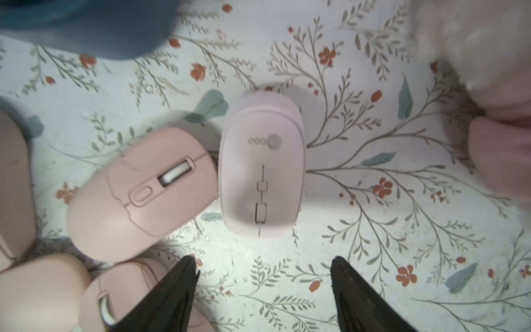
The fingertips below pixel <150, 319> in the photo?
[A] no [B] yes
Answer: [A] no
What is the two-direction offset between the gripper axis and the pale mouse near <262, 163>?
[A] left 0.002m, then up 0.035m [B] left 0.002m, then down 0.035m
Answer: [A] left 0.002m, then up 0.035m
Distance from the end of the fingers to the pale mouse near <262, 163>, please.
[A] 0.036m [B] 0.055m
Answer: [B] 0.055m
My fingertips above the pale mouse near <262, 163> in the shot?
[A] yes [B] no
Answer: [B] no
